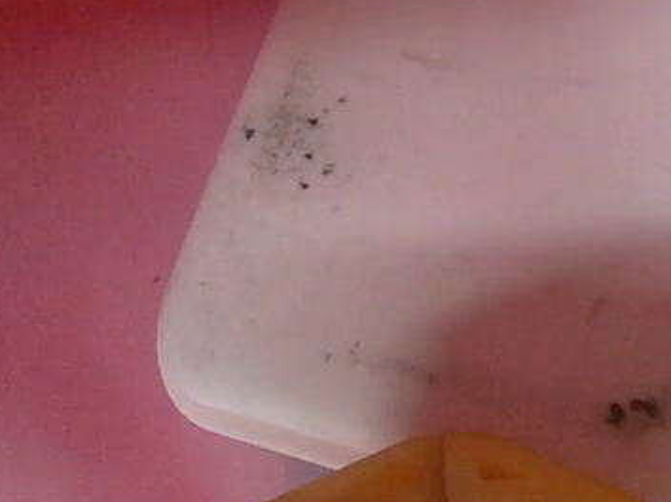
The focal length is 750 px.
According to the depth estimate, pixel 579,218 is 101 mm from the camera.
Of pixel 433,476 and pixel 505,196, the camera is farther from pixel 505,196.
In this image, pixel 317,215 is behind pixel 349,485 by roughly 37 mm.
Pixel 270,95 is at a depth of 125 mm.
